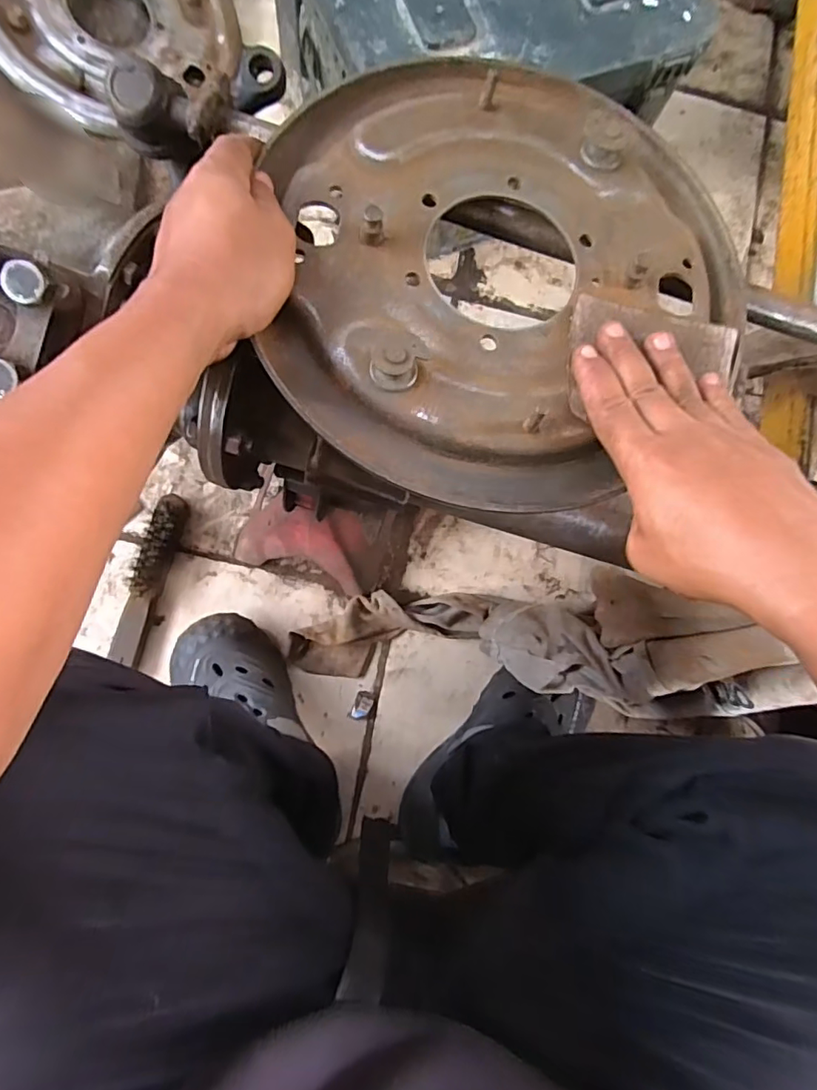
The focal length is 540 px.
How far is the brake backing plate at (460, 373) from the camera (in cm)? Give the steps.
Edges: (254, 339), (740, 339)
Actual size ≈ 28.5 cm
Size in pixels = 740 - 254 = 486 px
Depth = focal length · actual size / size in pixels = 540 · 28.5 / 486 = 31.7 cm
